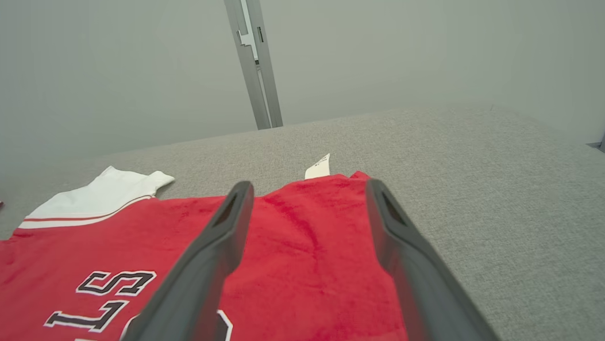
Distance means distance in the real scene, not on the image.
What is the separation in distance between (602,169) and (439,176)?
0.176 m

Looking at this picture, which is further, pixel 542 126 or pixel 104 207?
pixel 542 126

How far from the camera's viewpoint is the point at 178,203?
0.938 feet

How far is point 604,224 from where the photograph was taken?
234 millimetres

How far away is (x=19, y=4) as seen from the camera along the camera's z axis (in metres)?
0.612

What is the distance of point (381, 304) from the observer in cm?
19.7

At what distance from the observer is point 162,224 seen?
28.0 centimetres

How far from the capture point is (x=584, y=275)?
0.202 metres

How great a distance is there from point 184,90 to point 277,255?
2.130ft

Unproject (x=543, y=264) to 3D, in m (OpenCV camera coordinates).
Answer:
(0.182, 0.071, 0.213)

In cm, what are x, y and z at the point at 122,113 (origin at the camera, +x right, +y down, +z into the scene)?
(-49.8, -15.7, 76.7)

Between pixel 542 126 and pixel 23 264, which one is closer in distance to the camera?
pixel 23 264

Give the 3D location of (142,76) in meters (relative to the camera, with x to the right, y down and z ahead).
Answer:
(-0.415, -0.244, 0.720)

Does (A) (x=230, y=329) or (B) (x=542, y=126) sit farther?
(B) (x=542, y=126)

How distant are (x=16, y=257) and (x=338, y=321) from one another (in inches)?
13.31

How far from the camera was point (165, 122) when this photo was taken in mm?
789

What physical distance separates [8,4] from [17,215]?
1.975ft

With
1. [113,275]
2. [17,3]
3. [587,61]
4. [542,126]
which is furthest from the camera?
[587,61]

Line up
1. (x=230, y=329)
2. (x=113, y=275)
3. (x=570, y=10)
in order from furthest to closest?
(x=570, y=10)
(x=113, y=275)
(x=230, y=329)

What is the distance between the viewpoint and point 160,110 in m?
0.769

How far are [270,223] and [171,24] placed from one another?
631mm

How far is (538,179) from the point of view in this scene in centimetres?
29.0

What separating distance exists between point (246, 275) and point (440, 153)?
26.7cm
